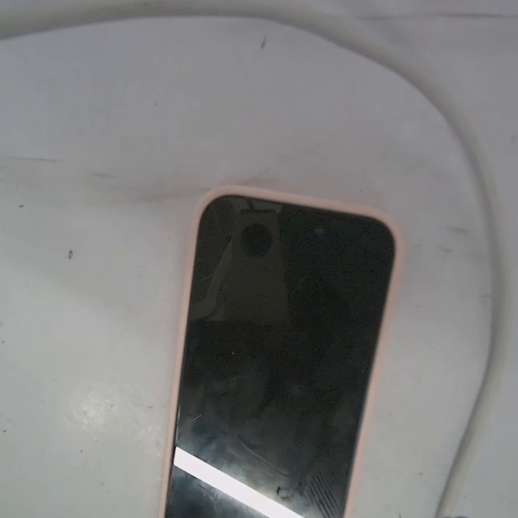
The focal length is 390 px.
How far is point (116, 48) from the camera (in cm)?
13.4
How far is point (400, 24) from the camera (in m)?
0.132
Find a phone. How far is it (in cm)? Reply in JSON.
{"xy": [294, 259], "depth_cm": 14.0}
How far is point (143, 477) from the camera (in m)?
0.164
